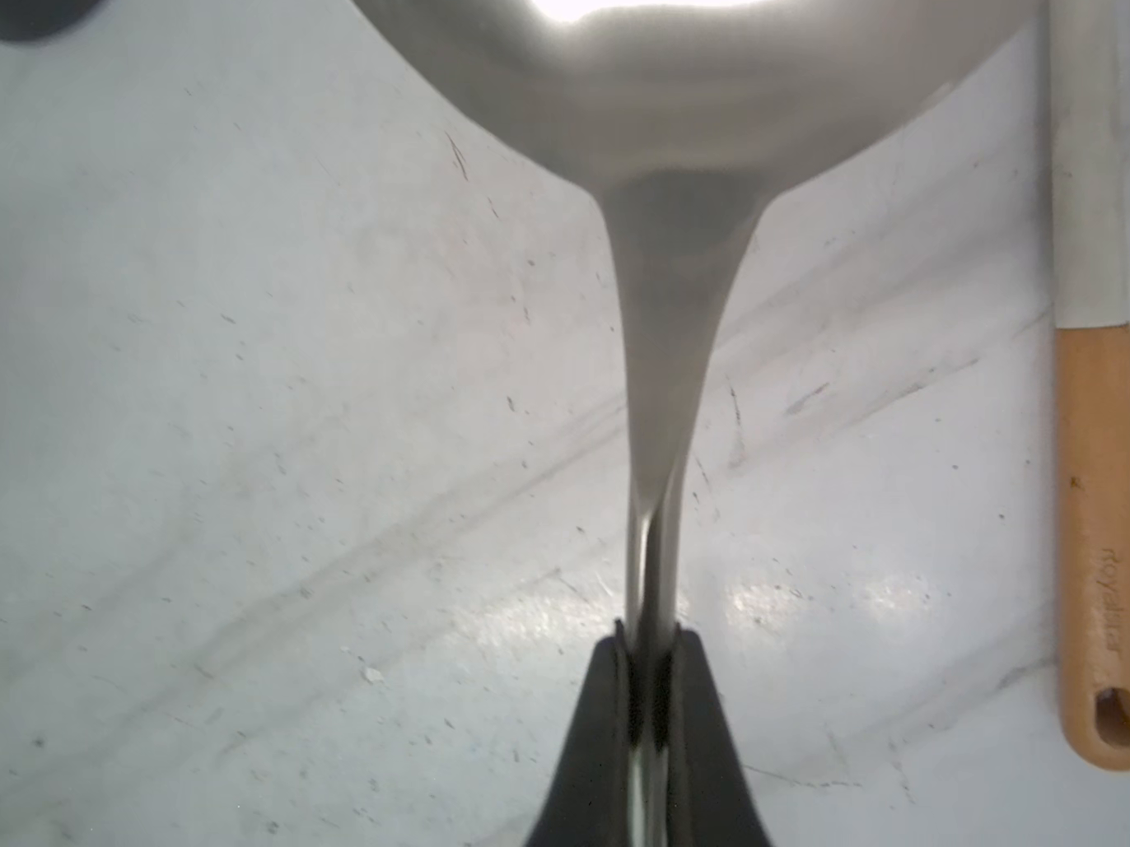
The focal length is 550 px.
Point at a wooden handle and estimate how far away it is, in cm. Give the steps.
Location: (1104, 680)
Endpoints: (1090, 328), (1107, 768)
Apparent size = √((1107 − 1090)² + (768 − 328)²) = 440 px
Actual size ≈ 11.9 cm
Depth = focal length × actual size / apparent size = 550 × 11.9 / 440 = 14.9 cm
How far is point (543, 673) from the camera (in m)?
0.215
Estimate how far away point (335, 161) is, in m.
0.212
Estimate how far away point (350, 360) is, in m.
0.219
